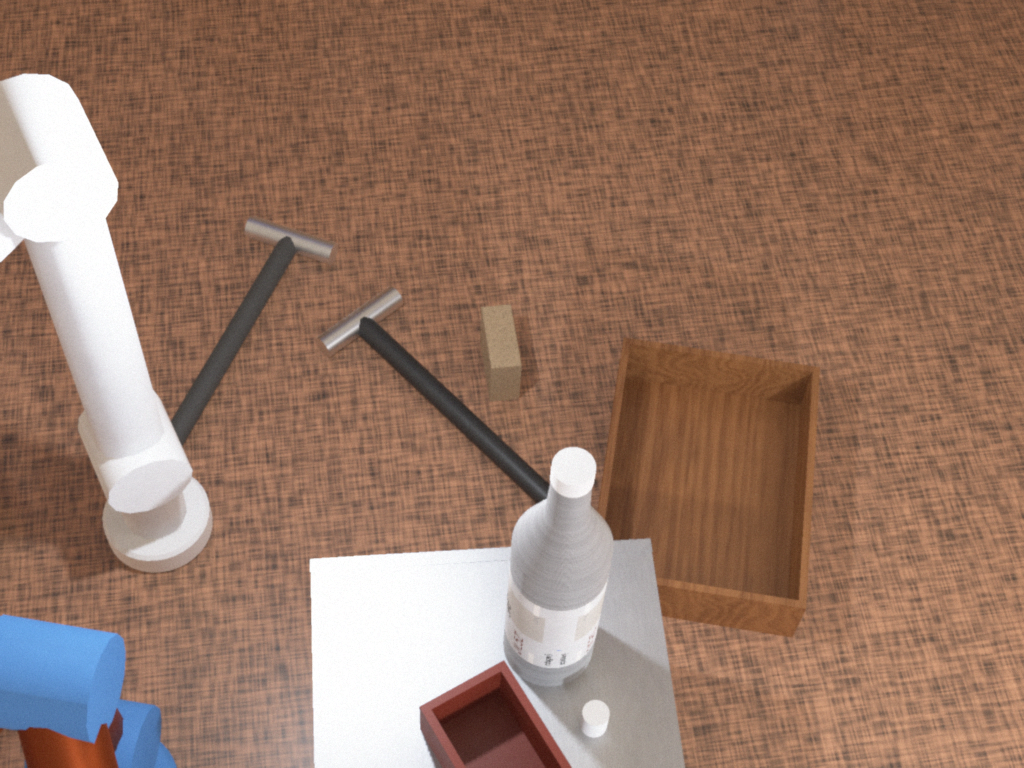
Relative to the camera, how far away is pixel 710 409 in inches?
67.23

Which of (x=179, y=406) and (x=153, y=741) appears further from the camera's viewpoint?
(x=179, y=406)

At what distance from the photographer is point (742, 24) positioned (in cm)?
205.2

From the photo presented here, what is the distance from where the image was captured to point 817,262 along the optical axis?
183.3cm

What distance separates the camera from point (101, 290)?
1.215m

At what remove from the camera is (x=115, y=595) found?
1.559 m

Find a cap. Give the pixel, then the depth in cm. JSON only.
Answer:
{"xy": [594, 718], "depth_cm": 121.7}

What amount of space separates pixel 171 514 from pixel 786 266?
2.582 feet

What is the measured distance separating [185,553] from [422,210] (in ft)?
1.758

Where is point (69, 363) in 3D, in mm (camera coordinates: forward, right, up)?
(1308, -383, 18)

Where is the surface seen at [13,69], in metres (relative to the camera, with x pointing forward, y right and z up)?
(1.955, -0.644, 0.407)

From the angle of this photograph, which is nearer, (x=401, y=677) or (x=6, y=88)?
(x=6, y=88)

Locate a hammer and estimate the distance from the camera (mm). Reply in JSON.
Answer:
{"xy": [249, 311], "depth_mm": 1731}

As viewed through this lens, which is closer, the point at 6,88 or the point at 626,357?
the point at 6,88

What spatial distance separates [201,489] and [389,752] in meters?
0.473

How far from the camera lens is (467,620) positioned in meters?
1.287

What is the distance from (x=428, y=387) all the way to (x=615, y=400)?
21.2 centimetres

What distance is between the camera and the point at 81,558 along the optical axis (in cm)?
158.0

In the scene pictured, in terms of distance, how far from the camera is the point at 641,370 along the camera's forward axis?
1.709 meters
